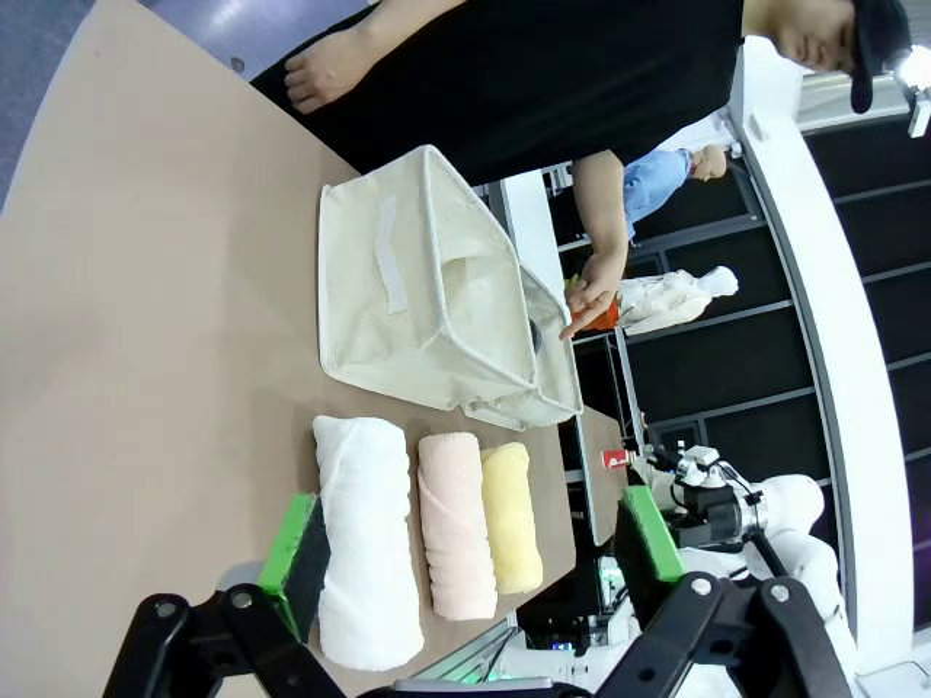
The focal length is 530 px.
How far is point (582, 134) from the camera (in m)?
0.69
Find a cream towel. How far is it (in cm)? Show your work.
Location: (451, 461)
Edges: (424, 530), (484, 523)
Size in the image = √((484 - 424)² + (530 - 523)²) = 60 px
Actual size ≈ 6.9 cm
Distance from the camera = focal length · actual size / size in the image = 530 · 6.9 / 60 = 61.0 cm
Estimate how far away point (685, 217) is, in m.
4.13
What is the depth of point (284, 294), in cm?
45.5
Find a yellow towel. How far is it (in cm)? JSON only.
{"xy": [505, 490], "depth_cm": 70.6}
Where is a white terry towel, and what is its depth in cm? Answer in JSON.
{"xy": [370, 602], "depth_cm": 36.7}
